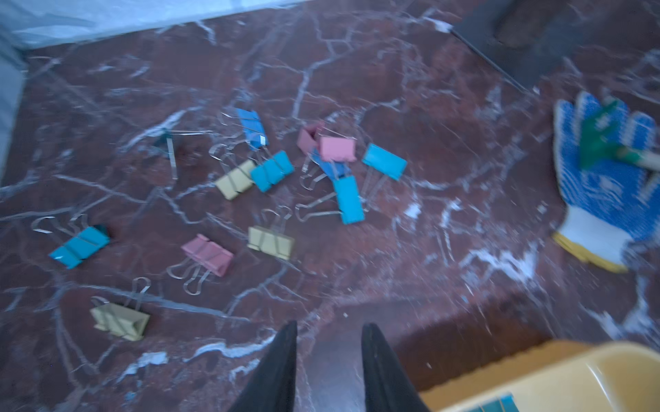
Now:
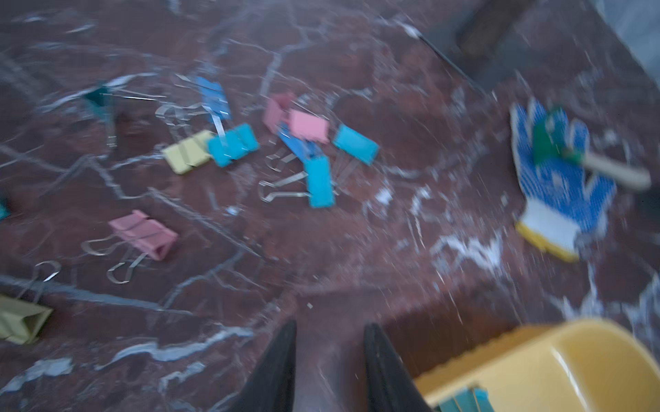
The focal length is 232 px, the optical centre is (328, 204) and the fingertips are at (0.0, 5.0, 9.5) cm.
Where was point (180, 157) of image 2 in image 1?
[229, 185]
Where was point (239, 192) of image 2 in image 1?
[280, 213]
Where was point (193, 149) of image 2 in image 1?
[239, 177]
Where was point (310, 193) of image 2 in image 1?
[341, 210]
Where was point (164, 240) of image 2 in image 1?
[223, 260]
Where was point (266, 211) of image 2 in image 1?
[304, 230]
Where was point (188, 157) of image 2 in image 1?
[236, 184]
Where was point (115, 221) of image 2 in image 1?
[185, 246]
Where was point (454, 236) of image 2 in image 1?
[484, 249]
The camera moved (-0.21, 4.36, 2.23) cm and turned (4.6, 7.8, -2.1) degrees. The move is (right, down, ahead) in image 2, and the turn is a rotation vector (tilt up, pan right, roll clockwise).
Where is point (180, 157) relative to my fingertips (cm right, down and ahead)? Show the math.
Same point in image 1: (229, 185)
Lens distortion: small
Without the rotation = (229, 185) rotated by (-4.6, -7.8, 2.1) degrees = (190, 199)
Parallax in y = 199 - 157 = 42 px
Pixels from centre = 199 - 204 = -5 px
Depth = (focal length * move down - pixels from centre * move ahead) / parallax = (232 * 4.36 - (-5) * 2.23) / 42 = (1011.52 - (-11.15)) / 42 = 1022.67 / 42 = 24.3 cm
Right of the camera ~ -15.5 cm
Down from the camera ~ -4.6 cm
Offset = (right, down, depth) - fingertips = (-15.5, -4.6, 24.3) - (0.0, 5.0, 9.5) = (-15.5, -9.6, 14.8) cm
Between the fingers? no
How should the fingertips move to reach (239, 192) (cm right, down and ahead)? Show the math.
Same point in image 1: (280, 213)
Lens distortion: small
Without the rotation = (280, 213) rotated by (-4.6, -7.8, 2.1) degrees = (245, 230)
Parallax in y = 230 - 192 = 38 px
Pixels from centre = 230 - 204 = 26 px
Depth = (focal length * move down - pixels from centre * move ahead) / parallax = (232 * 4.36 - 26 * 2.23) / 38 = (1011.52 - 57.98) / 38 = 953.54 / 38 = 25.1 cm
Right of the camera = (x - centre x) * depth / focal length = (239 - 328) * 25.1 / 232 = -9.6 cm
Down from the camera = (y - centre y) * depth / focal length = (192 - 204) * 25.1 / 232 = -1.3 cm
Offset = (right, down, depth) - fingertips = (-9.6, -1.3, 25.1) - (0.0, 5.0, 9.5) = (-9.6, -6.3, 15.6) cm
Between the fingers? no
